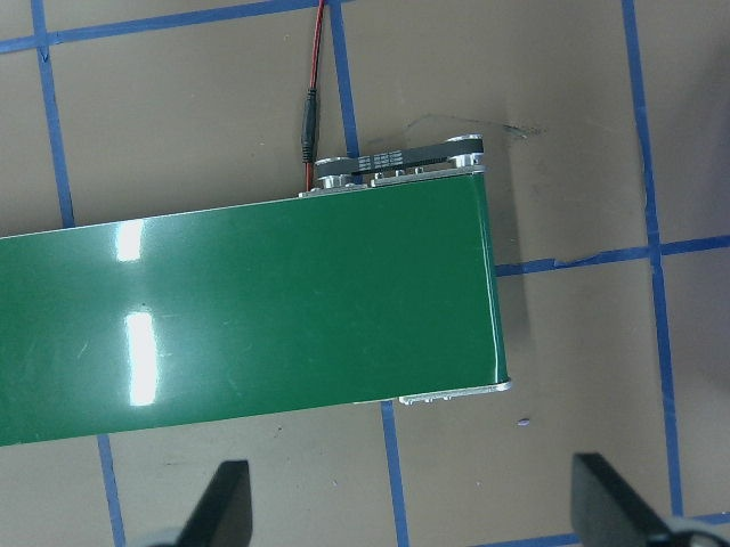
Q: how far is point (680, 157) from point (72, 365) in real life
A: ~0.497 metres
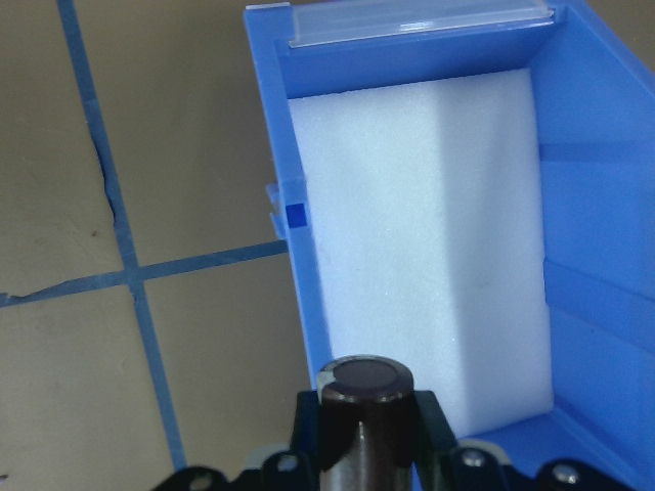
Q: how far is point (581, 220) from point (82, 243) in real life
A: ~0.339 metres
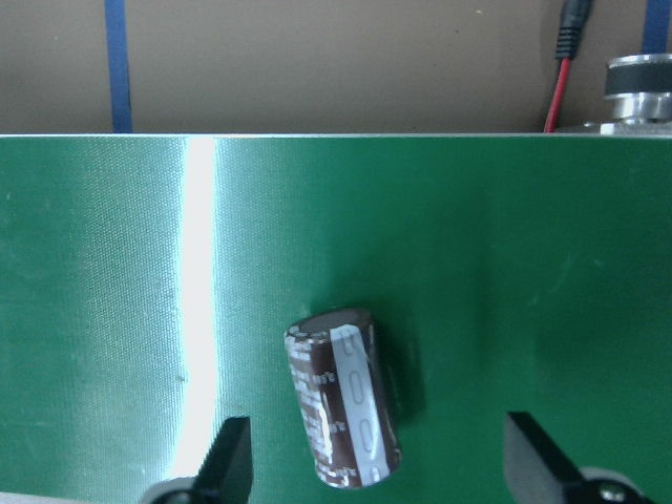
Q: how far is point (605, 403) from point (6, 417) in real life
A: ~0.234 metres
